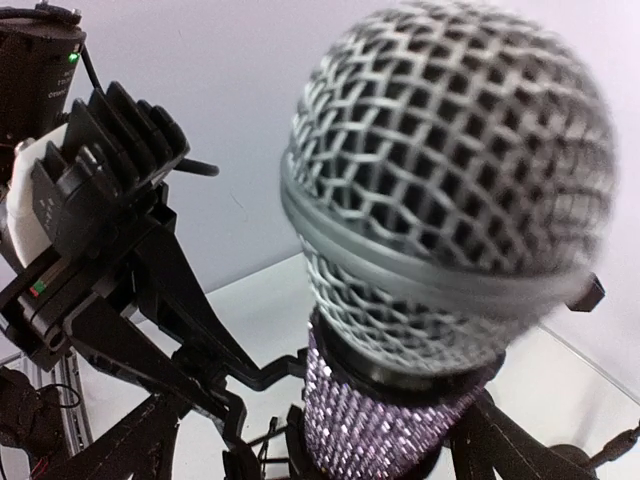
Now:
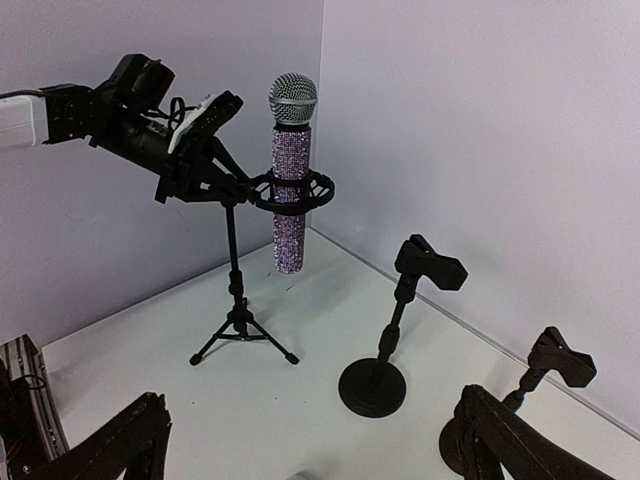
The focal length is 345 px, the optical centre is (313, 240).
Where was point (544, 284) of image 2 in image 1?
out of view
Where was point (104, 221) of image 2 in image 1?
hidden
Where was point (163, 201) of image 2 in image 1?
moved
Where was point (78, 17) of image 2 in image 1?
out of view
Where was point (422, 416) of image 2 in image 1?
hidden
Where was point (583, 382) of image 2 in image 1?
out of view
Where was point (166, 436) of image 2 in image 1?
on the gripper
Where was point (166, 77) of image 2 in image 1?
moved
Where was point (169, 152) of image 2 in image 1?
moved
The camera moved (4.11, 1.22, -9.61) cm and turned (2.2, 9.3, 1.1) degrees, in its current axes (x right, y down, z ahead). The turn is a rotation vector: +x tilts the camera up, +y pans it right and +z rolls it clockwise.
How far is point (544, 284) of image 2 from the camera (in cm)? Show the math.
In image 1: out of view, so can't triangulate
Estimated depth ≈ 51.0 cm
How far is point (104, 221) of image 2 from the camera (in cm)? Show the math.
In image 1: hidden, so can't triangulate
Estimated depth ≈ 53.4 cm
